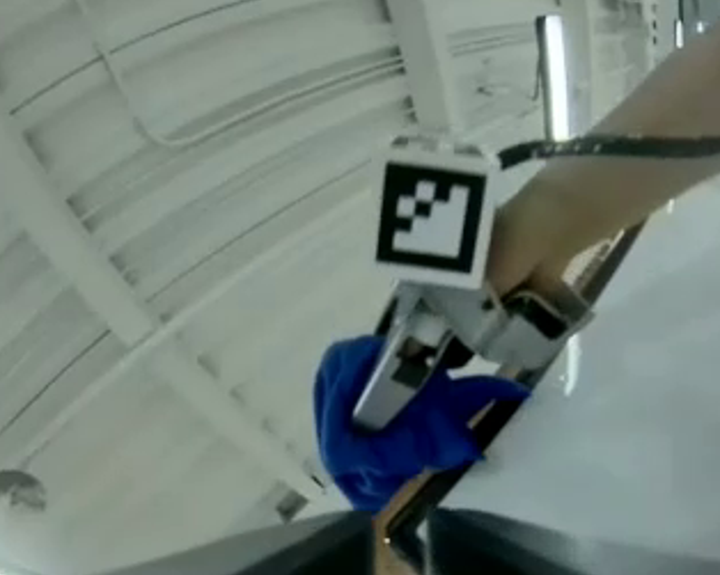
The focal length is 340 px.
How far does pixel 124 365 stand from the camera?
102.7 centimetres

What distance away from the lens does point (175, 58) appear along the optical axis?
3.017 feet

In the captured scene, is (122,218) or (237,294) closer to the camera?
(122,218)

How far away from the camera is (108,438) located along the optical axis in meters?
1.08

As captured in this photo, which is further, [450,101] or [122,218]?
[450,101]

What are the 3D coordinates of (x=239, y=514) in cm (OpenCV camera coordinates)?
(-63.3, 112.1, 148.1)

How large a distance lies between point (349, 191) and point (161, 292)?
794mm

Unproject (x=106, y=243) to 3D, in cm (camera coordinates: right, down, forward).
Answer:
(-78.7, -15.7, 97.7)

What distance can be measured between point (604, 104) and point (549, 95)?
1404 millimetres

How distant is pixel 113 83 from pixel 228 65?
0.34 m

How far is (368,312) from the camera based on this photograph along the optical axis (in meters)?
1.66

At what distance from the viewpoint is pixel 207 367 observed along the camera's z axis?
1263 millimetres

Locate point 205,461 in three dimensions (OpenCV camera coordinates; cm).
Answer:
(-68.7, 73.2, 132.5)

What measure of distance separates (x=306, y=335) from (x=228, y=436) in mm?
528

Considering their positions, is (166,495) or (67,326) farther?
(166,495)

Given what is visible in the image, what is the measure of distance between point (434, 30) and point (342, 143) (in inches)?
21.47

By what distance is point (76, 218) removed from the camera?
2.981ft

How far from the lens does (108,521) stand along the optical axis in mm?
1107

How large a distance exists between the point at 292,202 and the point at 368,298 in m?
0.58

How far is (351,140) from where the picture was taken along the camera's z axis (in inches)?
52.44

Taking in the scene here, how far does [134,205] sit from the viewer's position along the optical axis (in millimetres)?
998
